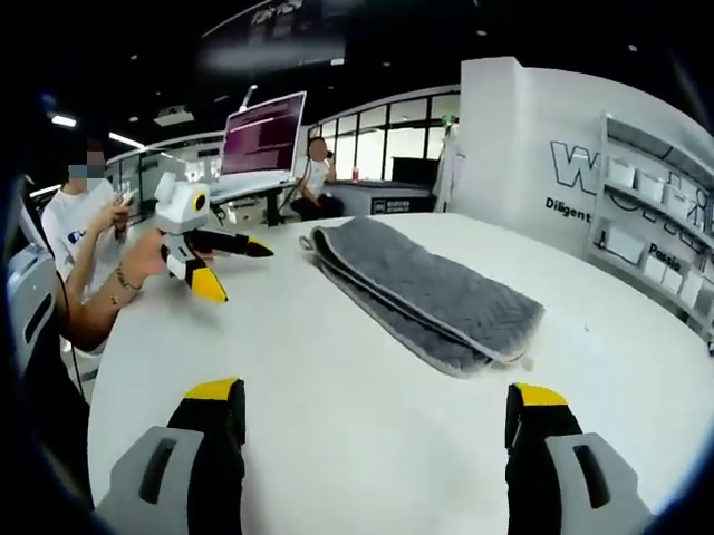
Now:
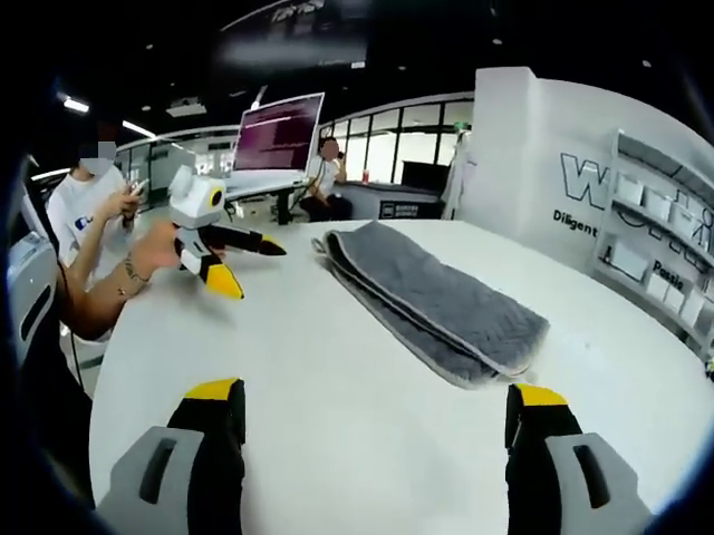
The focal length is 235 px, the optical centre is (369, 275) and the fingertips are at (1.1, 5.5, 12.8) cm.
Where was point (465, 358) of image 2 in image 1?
[456, 346]
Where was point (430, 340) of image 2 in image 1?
[419, 329]
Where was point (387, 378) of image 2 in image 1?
[376, 369]
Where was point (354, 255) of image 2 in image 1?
[340, 250]
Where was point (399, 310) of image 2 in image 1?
[387, 301]
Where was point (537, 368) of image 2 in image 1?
[532, 353]
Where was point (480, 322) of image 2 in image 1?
[470, 309]
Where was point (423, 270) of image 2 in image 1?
[412, 260]
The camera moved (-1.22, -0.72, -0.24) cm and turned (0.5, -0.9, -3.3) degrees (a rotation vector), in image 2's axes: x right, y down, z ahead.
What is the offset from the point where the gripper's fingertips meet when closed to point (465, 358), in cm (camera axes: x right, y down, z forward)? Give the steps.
Same point in image 1: (456, 346)
Lens distortion: small
With the camera's turn undone = (456, 346) rotated by (-0.5, 0.9, 3.3) degrees = (456, 354)
Parallax in x = 456 − 465 = -9 px, too small to triangulate
Depth by eye ≈ 21.3 cm
Right of the camera ≈ 9.7 cm
Down from the camera ≈ 8.4 cm
Offset = (right, down, depth) − fingertips = (9.7, 8.4, 21.3) − (1.1, 5.5, 12.8) = (8.6, 2.9, 8.5) cm
Would the fingertips close on that exact spot? no
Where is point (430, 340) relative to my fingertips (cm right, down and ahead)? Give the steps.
Same point in image 1: (419, 329)
Lens distortion: too large to triangulate
Depth by eye ≈ 24.0 cm
Right of the camera ≈ 6.5 cm
Down from the camera ≈ 7.0 cm
Offset = (right, down, depth) − fingertips = (6.5, 7.0, 24.0) − (1.1, 5.5, 12.8) = (5.4, 1.5, 11.2) cm
Would the fingertips close on that exact spot? no
